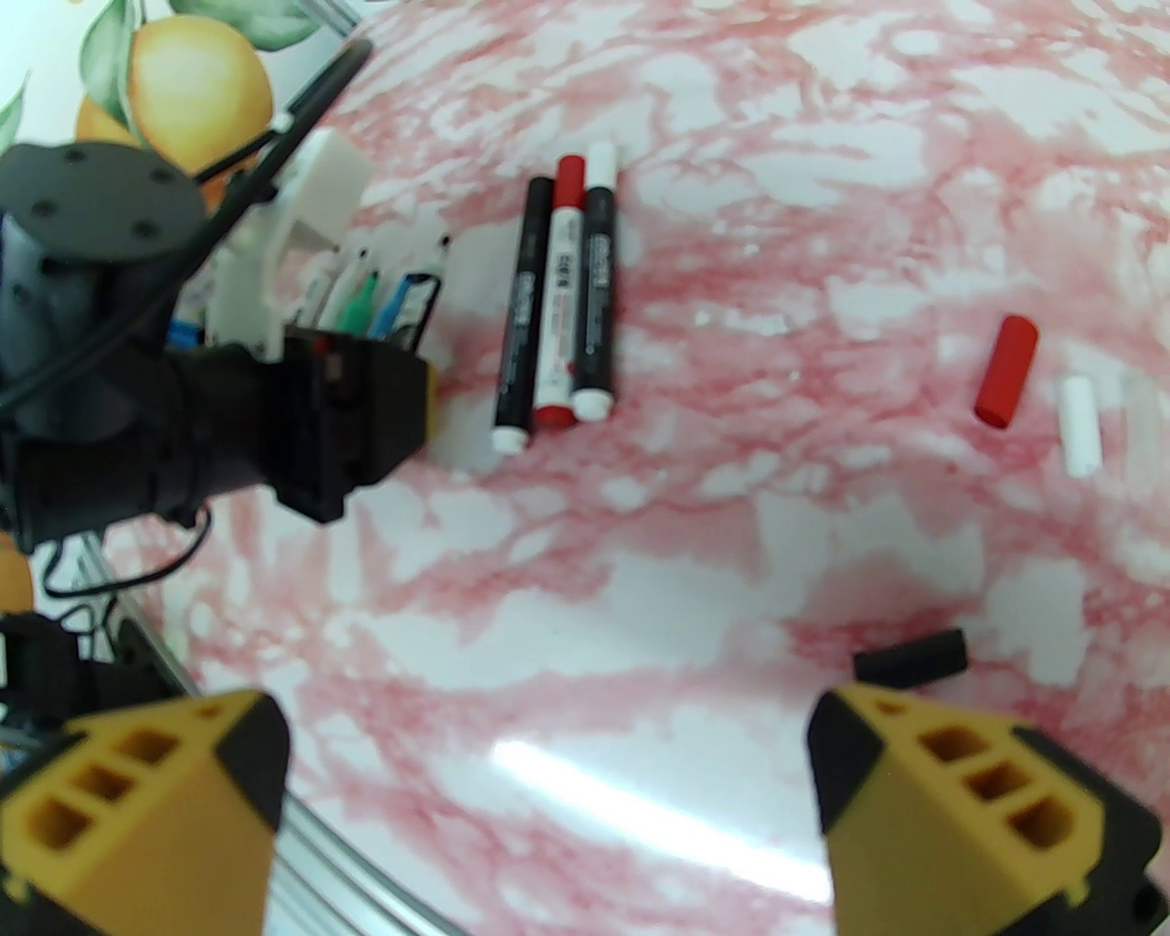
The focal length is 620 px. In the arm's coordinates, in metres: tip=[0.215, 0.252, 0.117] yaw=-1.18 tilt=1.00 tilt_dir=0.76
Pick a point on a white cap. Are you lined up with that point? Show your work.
White cap: pixel (603, 154)
Going straight down, the gripper lands at: (729, 712)
Offset right in the picture ≈ -0.023 m
Offset up in the picture ≈ 0.249 m
Picture right, in the arm's axes = (cos(yaw), sin(yaw)) = (cos(-1.18), sin(-1.18)) = (0.381, -0.925)
Picture up, in the arm's axes = (-sin(yaw), cos(yaw)) = (0.925, 0.381)
Move = offset right · picture right + offset up · picture up = -0.023 · (0.381, -0.925) + 0.249 · (0.925, 0.381) = (0.222, 0.116) m
Target = tip + move = (0.215, 0.252) + (0.222, 0.116) = (0.437, 0.368) m
Length of the move = √(0.222² + 0.116²) = 0.250 m
Lined up (within 0.02 m)? 0.250 ≥ 0.02, so no
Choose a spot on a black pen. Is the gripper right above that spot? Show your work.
Black pen: pixel (522, 336)
Going straight down, the gripper lands at: (729, 712)
Offset right in the picture ≈ -0.068 m
Offset up in the picture ≈ 0.155 m
Picture right, in the arm's axes = (cos(yaw), sin(yaw)) = (cos(-1.18), sin(-1.18)) = (0.381, -0.925)
Picture up, in the arm's axes = (-sin(yaw), cos(yaw)) = (0.925, 0.381)
Move = offset right · picture right + offset up · picture up = -0.068 · (0.381, -0.925) + 0.155 · (0.925, 0.381) = (0.117, 0.122) m
Target = tip + move = (0.215, 0.252) + (0.117, 0.122) = (0.332, 0.374) m
Length of the move = √(0.117² + 0.122²) = 0.169 m
Lined up (within 0.02 m)? 0.169 ≥ 0.02, so no
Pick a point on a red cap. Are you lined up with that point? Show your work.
Red cap: pixel (1009, 366)
Going straight down, the gripper lands at: (729, 712)
Offset right in the picture ≈ 0.116 m
Offset up in the picture ≈ 0.093 m
Picture right, in the arm's axes = (cos(yaw), sin(yaw)) = (cos(-1.18), sin(-1.18)) = (0.381, -0.925)
Picture up, in the arm's axes = (-sin(yaw), cos(yaw)) = (0.925, 0.381)
Move = offset right · picture right + offset up · picture up = 0.116 · (0.381, -0.925) + 0.093 · (0.925, 0.381) = (0.130, -0.072) m
Target = tip + move = (0.215, 0.252) + (0.130, -0.072) = (0.345, 0.180) m
Length of the move = √(0.130² + (-0.072)²) = 0.149 m
Lined up (within 0.02 m)? 0.149 ≥ 0.02, so no
